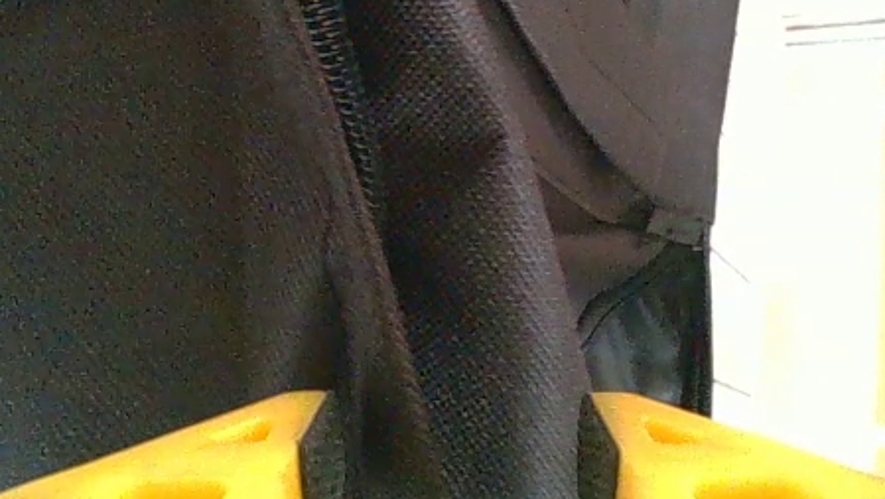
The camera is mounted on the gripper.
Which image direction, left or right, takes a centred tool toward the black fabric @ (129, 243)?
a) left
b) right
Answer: a
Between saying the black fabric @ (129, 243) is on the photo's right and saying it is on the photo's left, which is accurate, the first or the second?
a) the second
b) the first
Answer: a
